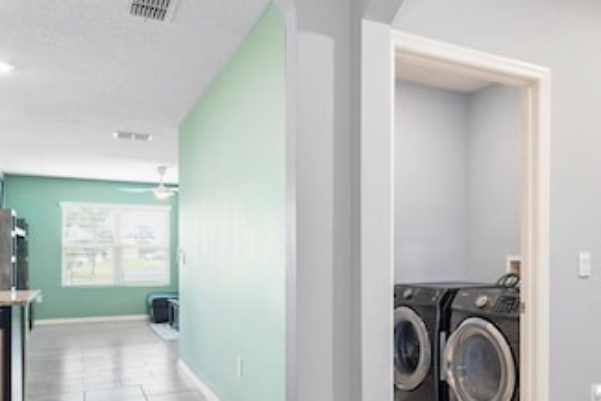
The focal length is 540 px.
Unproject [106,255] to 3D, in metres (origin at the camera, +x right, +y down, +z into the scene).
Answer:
(-3.30, 1.02, 9.89)

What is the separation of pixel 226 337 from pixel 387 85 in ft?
7.80

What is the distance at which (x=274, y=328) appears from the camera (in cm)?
277

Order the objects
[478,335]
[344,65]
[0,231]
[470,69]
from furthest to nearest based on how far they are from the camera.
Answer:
[0,231]
[478,335]
[470,69]
[344,65]

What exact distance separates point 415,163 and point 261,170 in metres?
1.64

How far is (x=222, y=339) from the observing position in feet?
12.6

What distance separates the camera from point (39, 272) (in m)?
9.53

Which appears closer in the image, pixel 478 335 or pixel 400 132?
pixel 478 335

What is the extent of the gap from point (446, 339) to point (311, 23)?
2089mm

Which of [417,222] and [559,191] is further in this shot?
[417,222]

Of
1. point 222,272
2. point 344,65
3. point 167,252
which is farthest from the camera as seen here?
point 167,252

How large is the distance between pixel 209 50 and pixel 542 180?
2311 millimetres

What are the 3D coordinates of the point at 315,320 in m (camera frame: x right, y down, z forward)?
(0.06, 0.43, 1.88)

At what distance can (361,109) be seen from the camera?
1.92m

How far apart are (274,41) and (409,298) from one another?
1820 mm

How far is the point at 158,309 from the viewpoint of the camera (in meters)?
9.18

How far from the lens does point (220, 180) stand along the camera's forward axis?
3992 mm

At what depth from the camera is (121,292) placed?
389 inches

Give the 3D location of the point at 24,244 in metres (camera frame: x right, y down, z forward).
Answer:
(-4.09, 0.74, 8.82)

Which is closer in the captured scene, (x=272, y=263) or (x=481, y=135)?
(x=272, y=263)

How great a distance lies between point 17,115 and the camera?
5.65 m

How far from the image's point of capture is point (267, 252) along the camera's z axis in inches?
116

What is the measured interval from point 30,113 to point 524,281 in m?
4.86
